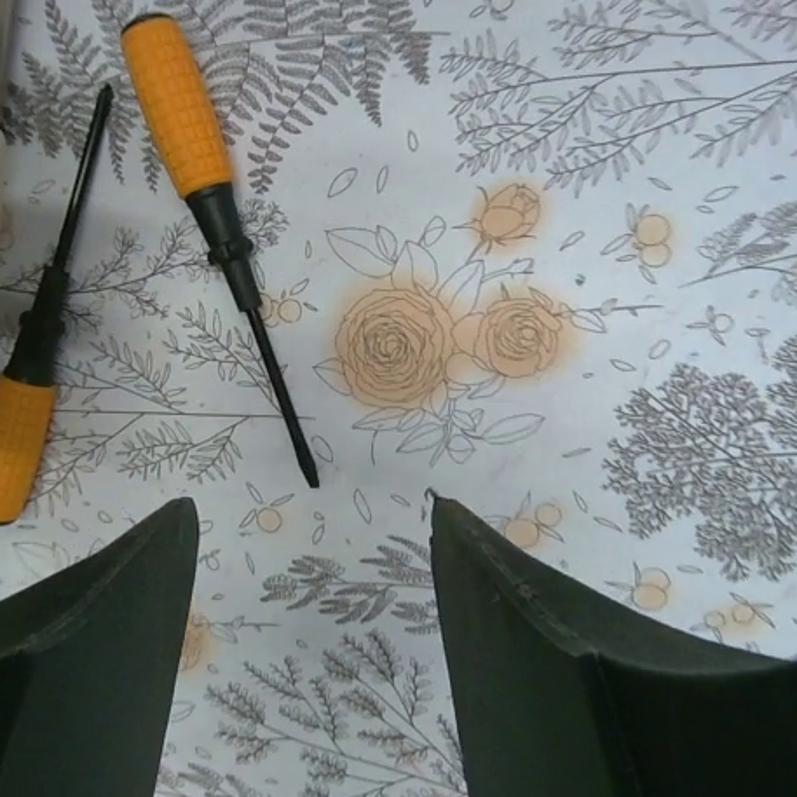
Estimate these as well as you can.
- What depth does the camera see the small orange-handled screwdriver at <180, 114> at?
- 0.215 meters
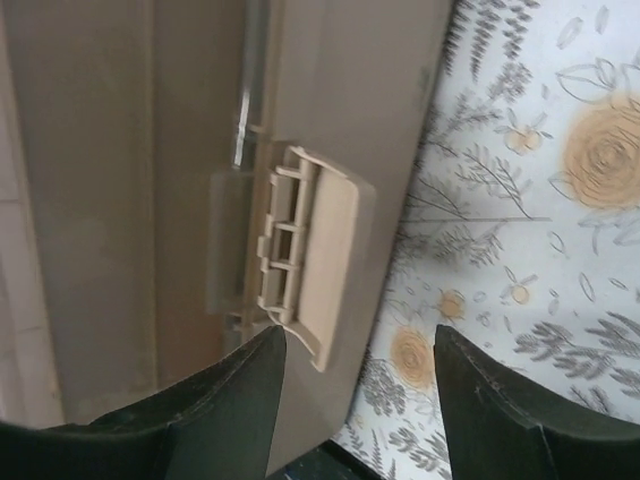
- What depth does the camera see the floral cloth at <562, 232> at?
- 0.206 meters
